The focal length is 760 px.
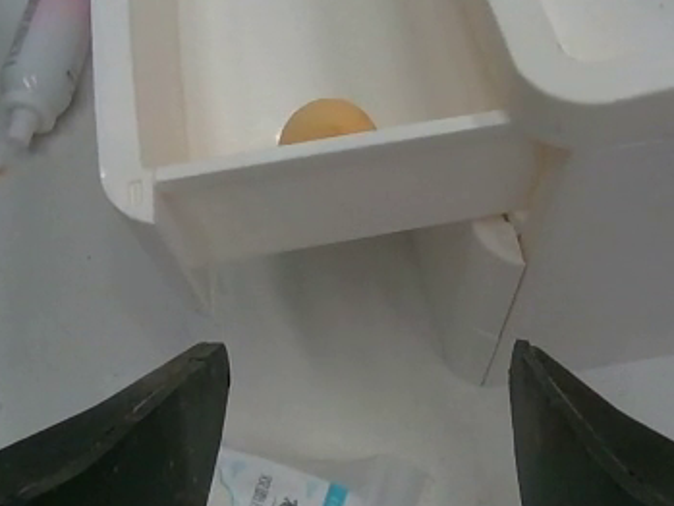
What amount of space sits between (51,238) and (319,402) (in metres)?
0.203

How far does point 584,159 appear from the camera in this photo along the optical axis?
0.778ft

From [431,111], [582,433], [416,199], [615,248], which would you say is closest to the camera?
[582,433]

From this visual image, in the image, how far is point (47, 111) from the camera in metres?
0.509

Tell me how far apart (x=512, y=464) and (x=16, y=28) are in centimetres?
46.8

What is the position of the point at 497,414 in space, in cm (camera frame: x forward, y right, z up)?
(42.2, 9.2, -9.2)

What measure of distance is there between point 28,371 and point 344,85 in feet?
0.845

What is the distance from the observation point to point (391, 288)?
464 mm

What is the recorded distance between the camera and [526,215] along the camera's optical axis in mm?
293

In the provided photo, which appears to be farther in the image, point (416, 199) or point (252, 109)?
point (252, 109)

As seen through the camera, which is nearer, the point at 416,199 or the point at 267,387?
the point at 416,199

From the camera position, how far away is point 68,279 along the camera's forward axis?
47.7cm

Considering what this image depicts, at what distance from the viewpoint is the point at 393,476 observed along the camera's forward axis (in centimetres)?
38.3

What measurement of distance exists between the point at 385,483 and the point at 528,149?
0.655 ft

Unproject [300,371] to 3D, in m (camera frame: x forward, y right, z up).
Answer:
(0.440, -0.020, -0.069)

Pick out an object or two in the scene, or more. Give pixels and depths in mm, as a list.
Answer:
- box (346, 199): 268 mm

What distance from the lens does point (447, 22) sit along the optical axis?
346 mm

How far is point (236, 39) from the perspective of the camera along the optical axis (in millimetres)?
351
